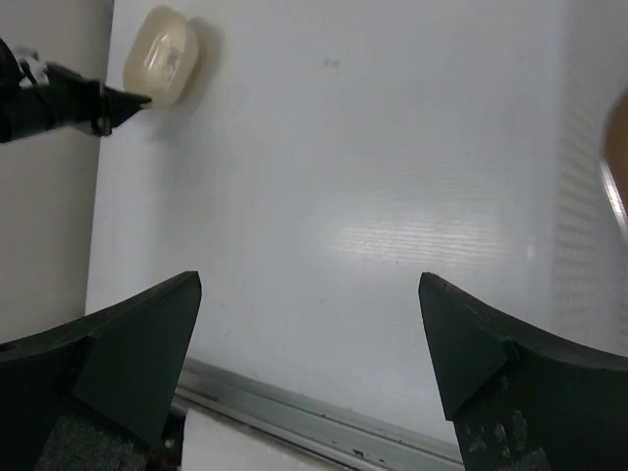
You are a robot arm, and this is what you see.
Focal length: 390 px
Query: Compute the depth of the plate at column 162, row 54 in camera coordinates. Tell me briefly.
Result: It's roughly 63.4 cm from the lens.
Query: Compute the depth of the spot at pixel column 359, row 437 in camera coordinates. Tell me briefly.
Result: It's roughly 39.4 cm from the lens.
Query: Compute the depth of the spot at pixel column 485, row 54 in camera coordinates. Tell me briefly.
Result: It's roughly 34.6 cm from the lens.
